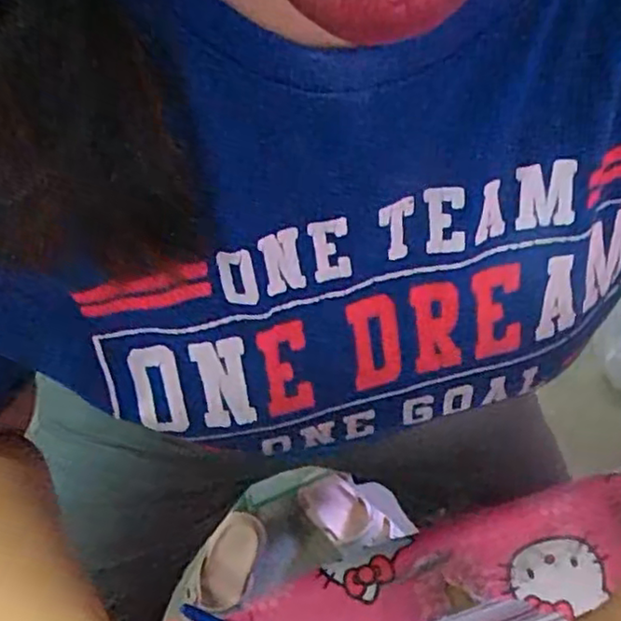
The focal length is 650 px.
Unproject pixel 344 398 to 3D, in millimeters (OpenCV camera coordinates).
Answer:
(16, 43, 314)

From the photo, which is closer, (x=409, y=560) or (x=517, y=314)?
(x=517, y=314)

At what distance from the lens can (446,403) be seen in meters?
0.338

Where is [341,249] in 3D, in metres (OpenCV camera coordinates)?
(0.013, -0.025, 0.270)

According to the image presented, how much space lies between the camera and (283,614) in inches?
20.93

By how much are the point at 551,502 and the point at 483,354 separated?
0.315m

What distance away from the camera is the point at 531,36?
8.65 inches

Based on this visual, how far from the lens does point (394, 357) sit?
0.308 metres

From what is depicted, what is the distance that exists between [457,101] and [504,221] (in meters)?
0.062

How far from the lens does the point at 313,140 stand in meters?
0.234

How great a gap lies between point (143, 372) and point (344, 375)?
0.092m

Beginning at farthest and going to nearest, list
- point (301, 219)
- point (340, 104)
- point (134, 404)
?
point (134, 404) → point (301, 219) → point (340, 104)

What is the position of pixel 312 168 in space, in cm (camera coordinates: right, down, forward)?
(0.1, -5.3, 24.3)

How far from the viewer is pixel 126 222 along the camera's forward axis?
0.234 metres

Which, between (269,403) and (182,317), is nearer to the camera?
(182,317)

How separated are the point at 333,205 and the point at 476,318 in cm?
9.4

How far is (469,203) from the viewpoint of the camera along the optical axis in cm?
26.4

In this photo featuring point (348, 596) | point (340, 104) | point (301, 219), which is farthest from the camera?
point (348, 596)

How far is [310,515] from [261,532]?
0.343ft

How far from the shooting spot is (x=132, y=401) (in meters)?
0.295

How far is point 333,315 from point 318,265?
0.090 feet

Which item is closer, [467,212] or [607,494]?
[467,212]

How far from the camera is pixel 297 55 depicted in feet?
0.699
